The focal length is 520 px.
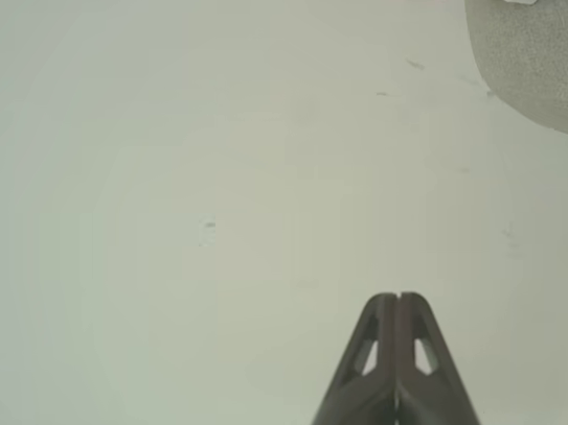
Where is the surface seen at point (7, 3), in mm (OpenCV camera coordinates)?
(-260, -199, 603)

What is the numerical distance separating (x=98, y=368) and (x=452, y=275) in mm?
484

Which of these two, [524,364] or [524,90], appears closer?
[524,90]

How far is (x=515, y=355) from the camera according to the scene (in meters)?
0.665

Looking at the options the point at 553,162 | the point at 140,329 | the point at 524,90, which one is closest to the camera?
the point at 524,90

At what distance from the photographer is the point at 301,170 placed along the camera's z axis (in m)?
0.626

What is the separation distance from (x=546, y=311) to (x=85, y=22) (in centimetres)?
63.6

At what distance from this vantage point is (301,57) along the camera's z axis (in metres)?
0.589

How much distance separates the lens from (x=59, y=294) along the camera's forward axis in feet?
2.293

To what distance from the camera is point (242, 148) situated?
24.65 inches

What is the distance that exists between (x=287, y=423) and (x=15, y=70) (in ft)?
1.754

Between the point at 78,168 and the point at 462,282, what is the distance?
471 millimetres

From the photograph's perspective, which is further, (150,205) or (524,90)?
(150,205)

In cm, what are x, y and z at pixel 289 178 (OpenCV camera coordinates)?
(0.9, -4.0, 63.0)

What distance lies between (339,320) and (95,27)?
1.372 ft

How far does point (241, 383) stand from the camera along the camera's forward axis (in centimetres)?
72.3

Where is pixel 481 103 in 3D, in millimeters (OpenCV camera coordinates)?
(225, -128, 576)

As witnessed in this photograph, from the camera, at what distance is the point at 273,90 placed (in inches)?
23.74

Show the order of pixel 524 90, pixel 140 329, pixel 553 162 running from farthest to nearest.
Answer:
pixel 140 329 → pixel 553 162 → pixel 524 90

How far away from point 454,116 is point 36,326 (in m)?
0.577

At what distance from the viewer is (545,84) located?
30.8 centimetres

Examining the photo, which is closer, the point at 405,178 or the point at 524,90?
the point at 524,90

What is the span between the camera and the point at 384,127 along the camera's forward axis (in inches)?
23.59
